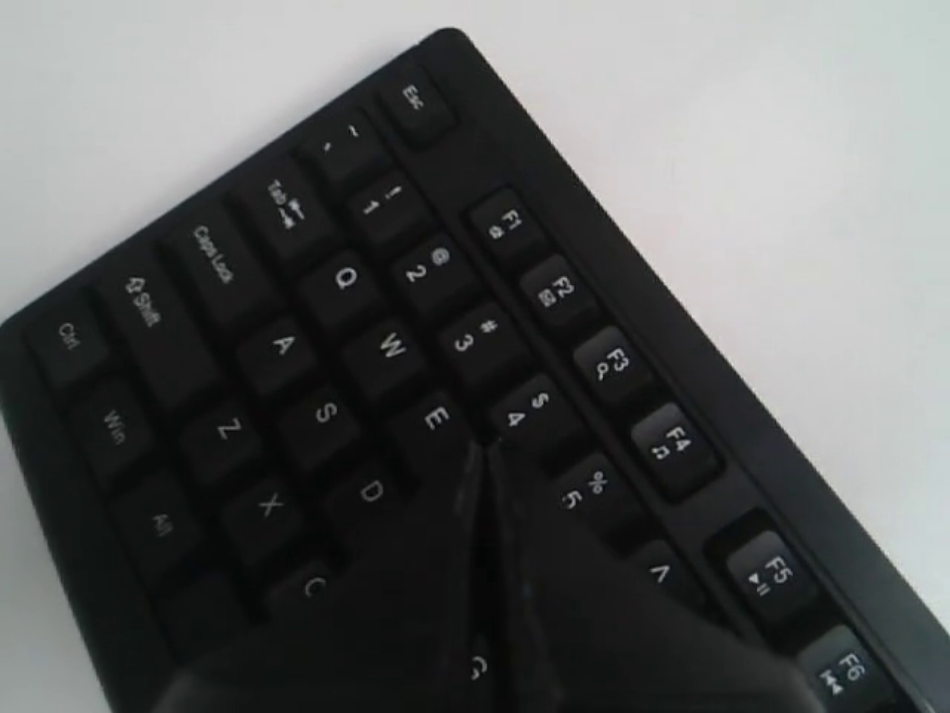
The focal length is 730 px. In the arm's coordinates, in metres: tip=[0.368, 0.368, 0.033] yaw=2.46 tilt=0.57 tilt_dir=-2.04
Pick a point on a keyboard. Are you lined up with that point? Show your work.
Keyboard: pixel (404, 285)
Where the gripper would land: (496, 522)
Offset right in the picture ≈ -0.020 m
Offset up in the picture ≈ 0.049 m
Picture right, in the arm's axes = (cos(yaw), sin(yaw)) = (cos(2.46), sin(2.46)) = (-0.777, 0.630)
Picture up, in the arm's axes = (-sin(yaw), cos(yaw)) = (-0.630, -0.777)
Move = offset right × picture right + offset up × picture up = -0.020 × (-0.777, 0.630) + 0.049 × (-0.630, -0.777) = (-0.015, -0.051) m
Target = tip + move = (0.368, 0.368) + (-0.015, -0.051) = (0.353, 0.317) m
Length of the move = √((-0.015)² + (-0.051)²) = 0.053 m
Lined up (within 0.02 m)? 0.053 ≥ 0.02, so no
